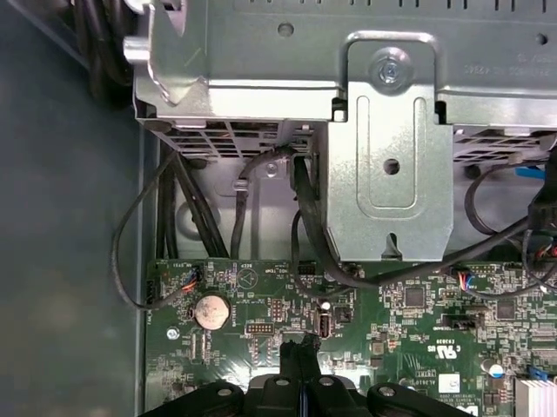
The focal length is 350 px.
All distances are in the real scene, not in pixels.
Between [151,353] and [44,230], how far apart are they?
0.12m

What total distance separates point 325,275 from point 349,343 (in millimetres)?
44

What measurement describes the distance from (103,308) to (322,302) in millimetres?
117

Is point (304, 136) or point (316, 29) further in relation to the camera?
point (304, 136)

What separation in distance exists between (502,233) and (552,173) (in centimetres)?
4.4

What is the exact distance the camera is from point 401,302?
21.1 cm

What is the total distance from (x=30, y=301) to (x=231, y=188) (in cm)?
13.5

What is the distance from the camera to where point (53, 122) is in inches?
4.72

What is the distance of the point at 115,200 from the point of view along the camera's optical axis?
168 millimetres

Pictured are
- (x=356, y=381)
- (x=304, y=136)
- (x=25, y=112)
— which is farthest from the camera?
(x=356, y=381)

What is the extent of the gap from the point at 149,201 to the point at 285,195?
0.09 meters

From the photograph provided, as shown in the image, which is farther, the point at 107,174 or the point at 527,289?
the point at 527,289

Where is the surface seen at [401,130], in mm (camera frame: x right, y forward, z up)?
(47, 131, 31)

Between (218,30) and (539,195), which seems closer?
(218,30)

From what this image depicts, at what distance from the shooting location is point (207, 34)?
0.13 m

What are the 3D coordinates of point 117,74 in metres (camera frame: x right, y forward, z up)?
(-0.060, 0.128, 0.052)

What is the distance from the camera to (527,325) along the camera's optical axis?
213mm

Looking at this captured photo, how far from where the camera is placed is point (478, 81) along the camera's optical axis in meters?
0.13

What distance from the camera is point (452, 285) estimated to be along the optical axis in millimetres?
213

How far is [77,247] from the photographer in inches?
5.33

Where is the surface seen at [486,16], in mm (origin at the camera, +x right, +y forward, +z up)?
(81, 132, 76)

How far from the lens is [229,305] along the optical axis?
20.6 cm

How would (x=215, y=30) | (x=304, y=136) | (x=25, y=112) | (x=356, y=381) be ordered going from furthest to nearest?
(x=356, y=381) → (x=304, y=136) → (x=215, y=30) → (x=25, y=112)
